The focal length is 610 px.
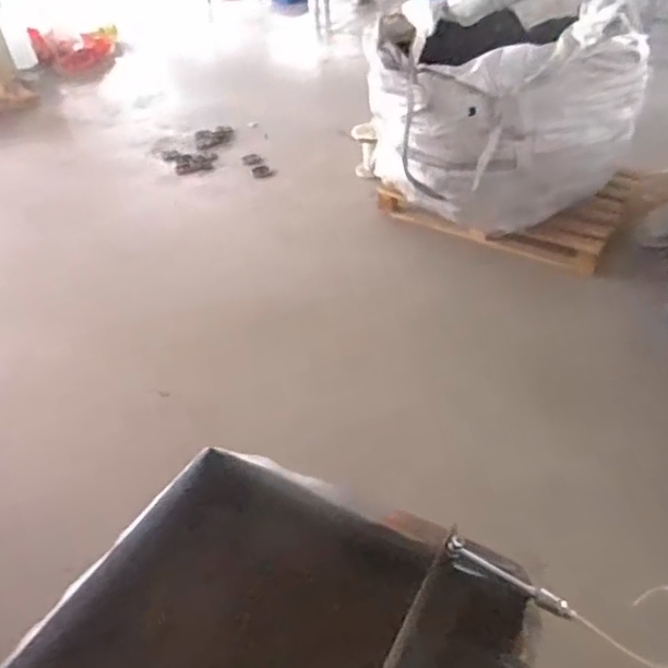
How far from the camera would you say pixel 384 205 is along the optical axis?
9.557 feet

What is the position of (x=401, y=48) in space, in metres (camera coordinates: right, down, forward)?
(0.248, -1.052, 2.263)

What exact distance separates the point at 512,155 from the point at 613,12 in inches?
29.10

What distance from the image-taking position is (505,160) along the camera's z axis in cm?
232.5

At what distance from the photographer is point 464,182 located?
2405 millimetres

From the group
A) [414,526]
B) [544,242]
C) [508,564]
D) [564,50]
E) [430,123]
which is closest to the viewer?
[508,564]

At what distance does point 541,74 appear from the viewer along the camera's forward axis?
2.11 meters

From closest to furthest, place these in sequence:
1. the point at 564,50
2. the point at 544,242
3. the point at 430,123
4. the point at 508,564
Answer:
the point at 508,564 → the point at 564,50 → the point at 430,123 → the point at 544,242

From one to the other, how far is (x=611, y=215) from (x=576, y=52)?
0.77 metres

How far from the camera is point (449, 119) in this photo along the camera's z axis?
7.380 ft

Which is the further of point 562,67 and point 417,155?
point 417,155

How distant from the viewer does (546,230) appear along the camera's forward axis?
8.242 ft

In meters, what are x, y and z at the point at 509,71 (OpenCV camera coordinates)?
(0.614, -0.920, 2.151)

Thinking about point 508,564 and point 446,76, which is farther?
point 446,76

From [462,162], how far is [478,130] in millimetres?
133

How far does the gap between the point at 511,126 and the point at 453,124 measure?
20.9 centimetres

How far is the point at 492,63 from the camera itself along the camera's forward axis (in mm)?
2159

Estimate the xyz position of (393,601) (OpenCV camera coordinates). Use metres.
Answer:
(0.096, 0.431, 0.987)

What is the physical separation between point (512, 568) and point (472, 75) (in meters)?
1.89

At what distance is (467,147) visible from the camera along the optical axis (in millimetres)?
2303

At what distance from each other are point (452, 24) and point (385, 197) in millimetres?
769

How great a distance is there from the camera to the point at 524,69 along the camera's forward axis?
2.12 metres

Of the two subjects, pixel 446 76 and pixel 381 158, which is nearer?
pixel 446 76
